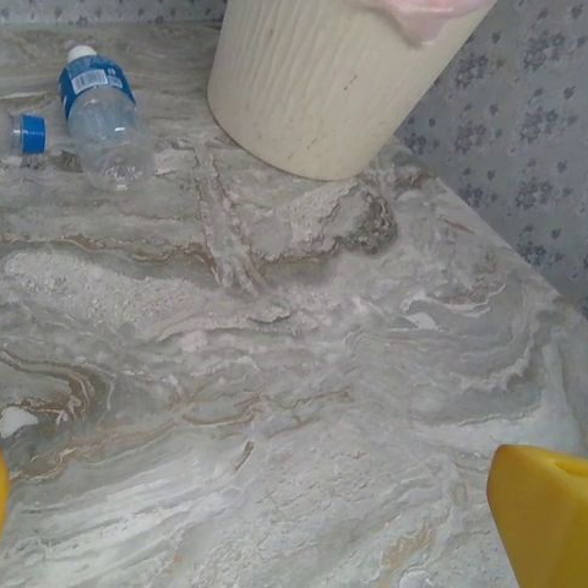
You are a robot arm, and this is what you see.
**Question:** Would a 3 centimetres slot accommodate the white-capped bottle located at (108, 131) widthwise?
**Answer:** No.

